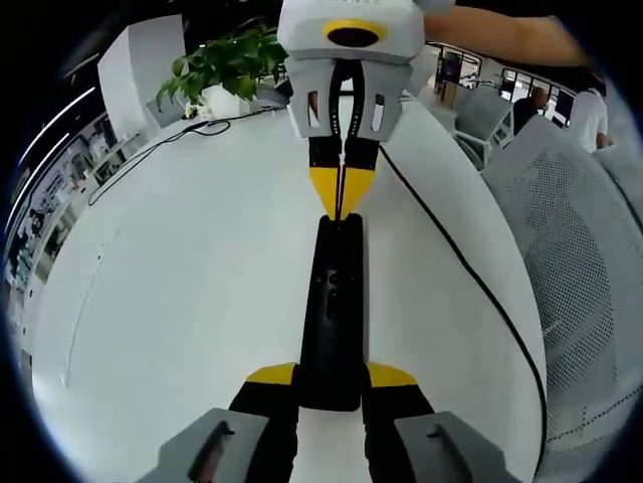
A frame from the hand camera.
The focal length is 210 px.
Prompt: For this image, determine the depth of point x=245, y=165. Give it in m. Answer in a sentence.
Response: Its depth is about 0.279 metres.

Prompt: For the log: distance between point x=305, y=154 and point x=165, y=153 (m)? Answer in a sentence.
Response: It's about 0.456 metres.

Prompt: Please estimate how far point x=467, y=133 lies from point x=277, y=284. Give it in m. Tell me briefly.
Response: Around 1.456 metres, point to point.

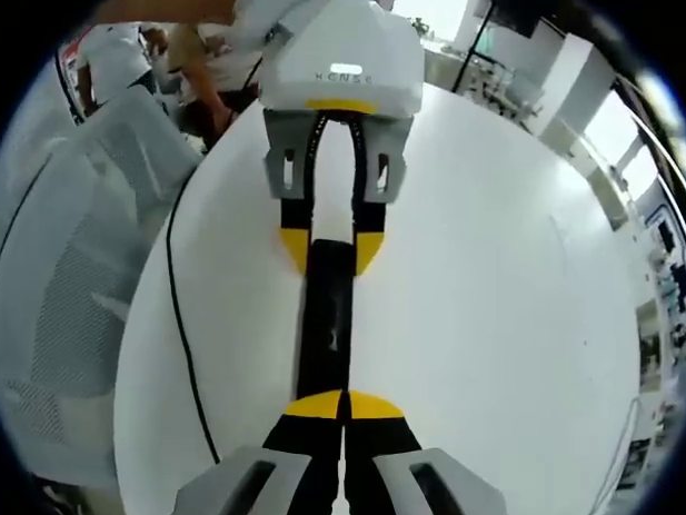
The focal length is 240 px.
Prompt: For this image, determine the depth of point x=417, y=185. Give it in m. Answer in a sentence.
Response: Its depth is about 0.272 metres.

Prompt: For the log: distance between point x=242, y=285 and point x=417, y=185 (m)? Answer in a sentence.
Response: It's about 0.227 metres.

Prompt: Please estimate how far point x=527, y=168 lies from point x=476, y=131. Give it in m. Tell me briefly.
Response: Around 0.141 metres, point to point.

